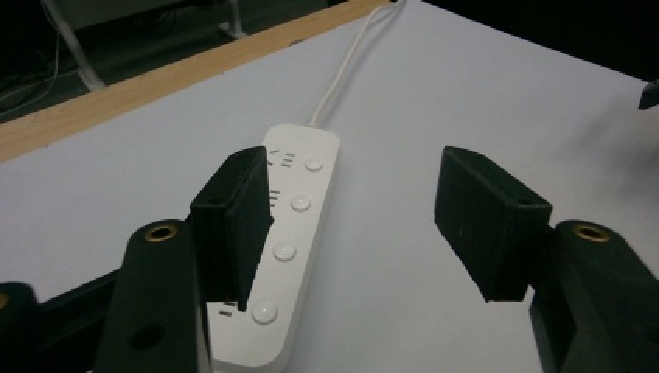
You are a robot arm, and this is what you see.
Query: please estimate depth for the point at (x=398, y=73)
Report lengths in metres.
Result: 0.446 m
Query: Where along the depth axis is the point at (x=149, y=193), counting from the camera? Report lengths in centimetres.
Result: 30.0 cm
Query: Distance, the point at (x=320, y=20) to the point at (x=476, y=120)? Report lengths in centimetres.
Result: 33.5 cm
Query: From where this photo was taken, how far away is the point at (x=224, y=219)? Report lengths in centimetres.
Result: 7.6 cm
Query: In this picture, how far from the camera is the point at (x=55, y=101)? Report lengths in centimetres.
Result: 152.6 cm
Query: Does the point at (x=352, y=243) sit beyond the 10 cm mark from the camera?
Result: yes
